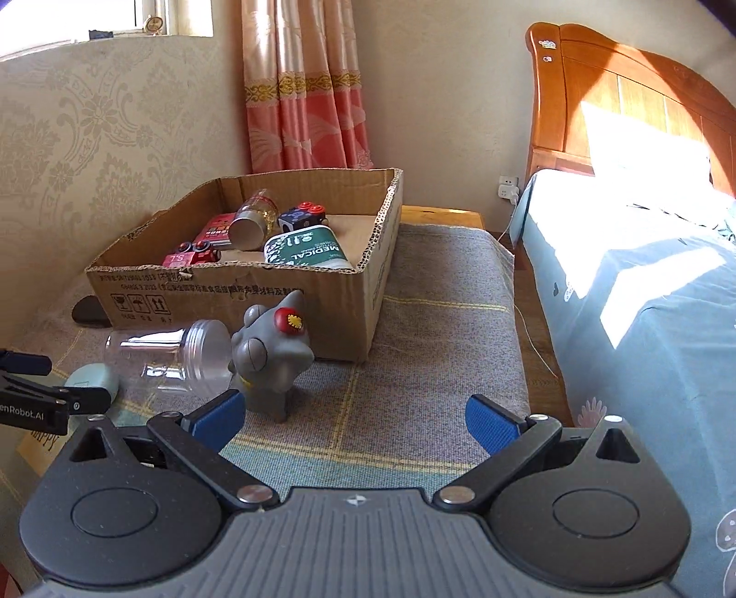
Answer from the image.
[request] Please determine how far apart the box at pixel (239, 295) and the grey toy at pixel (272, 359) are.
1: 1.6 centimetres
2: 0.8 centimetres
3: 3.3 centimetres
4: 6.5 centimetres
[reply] 4
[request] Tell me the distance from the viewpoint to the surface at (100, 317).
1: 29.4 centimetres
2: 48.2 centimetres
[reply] 1
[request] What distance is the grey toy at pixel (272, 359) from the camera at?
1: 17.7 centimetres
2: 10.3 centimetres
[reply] 1
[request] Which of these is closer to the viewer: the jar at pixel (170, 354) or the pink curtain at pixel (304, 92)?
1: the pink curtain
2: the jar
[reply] 2
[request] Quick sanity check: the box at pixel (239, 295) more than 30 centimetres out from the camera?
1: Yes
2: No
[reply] 2
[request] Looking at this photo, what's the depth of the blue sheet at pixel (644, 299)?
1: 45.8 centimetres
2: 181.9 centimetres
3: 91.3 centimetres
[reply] 1
